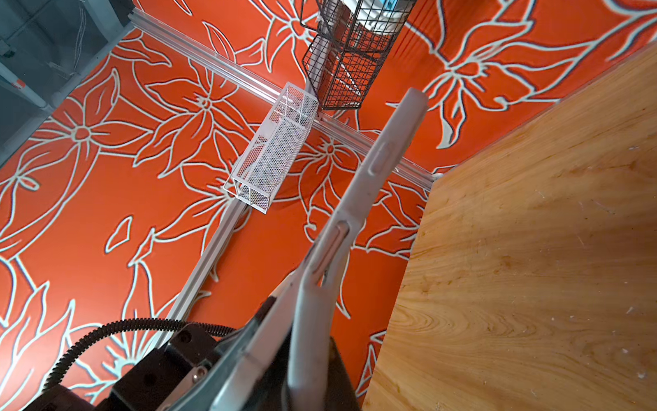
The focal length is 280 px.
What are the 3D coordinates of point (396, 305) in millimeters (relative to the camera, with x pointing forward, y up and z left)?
(635, -206, -147)

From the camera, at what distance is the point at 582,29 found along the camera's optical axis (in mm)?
385

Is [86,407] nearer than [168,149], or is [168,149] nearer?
[86,407]

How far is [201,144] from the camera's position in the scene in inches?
27.29

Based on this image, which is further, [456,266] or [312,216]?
[312,216]

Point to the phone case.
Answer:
(375,168)

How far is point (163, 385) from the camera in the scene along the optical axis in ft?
0.471

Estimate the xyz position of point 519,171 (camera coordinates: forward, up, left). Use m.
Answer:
(0.458, 0.052, -0.298)

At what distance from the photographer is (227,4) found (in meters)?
0.576

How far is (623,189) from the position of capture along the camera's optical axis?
0.301 meters

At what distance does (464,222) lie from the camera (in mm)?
536

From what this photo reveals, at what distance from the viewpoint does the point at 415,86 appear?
56.8 cm

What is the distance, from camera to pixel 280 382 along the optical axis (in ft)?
0.238

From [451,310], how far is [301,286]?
44.8 cm

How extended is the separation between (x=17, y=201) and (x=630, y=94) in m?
1.070

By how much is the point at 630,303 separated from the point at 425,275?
33.3 cm

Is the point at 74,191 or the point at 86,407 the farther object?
the point at 74,191

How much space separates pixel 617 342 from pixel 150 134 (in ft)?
2.804
